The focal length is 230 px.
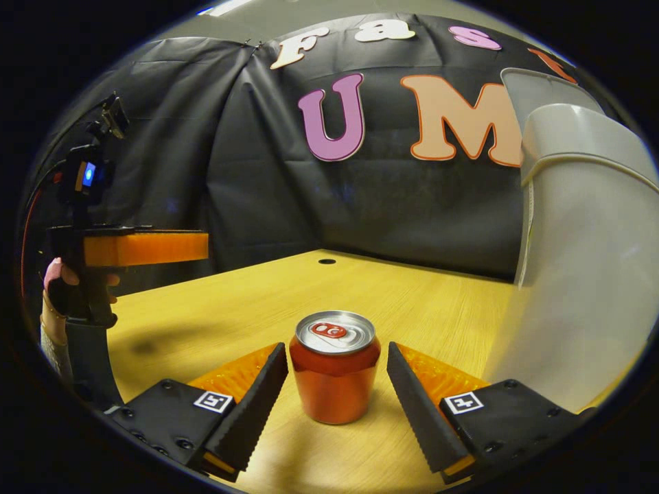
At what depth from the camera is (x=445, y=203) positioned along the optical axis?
1.701 feet

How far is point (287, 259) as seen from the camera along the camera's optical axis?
2.329 feet

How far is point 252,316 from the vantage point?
34.3 cm

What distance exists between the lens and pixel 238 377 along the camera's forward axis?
0.296ft

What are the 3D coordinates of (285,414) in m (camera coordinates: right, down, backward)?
(-0.045, 0.181, -0.147)

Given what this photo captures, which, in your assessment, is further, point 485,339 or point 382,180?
point 382,180

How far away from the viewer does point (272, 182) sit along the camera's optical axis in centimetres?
76.0

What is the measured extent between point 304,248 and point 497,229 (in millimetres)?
669

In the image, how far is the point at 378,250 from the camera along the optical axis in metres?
0.694

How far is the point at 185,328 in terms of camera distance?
28.8 cm

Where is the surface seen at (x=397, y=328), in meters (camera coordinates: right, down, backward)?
(0.109, 0.151, -0.320)

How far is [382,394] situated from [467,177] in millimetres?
568

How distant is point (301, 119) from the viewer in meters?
0.639

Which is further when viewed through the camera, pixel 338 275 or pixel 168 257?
pixel 338 275

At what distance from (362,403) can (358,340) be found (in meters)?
0.075

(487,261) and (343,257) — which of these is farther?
(343,257)

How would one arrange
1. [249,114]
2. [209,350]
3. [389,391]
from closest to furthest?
[389,391], [209,350], [249,114]

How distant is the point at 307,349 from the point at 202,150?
0.840 m

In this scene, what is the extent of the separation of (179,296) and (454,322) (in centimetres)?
58.3

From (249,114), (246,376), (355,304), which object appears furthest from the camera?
(249,114)

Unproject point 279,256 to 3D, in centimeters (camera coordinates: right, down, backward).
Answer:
(-19.6, 4.0, -83.3)

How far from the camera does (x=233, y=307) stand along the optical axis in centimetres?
37.1

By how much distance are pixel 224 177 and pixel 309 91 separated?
0.464 meters
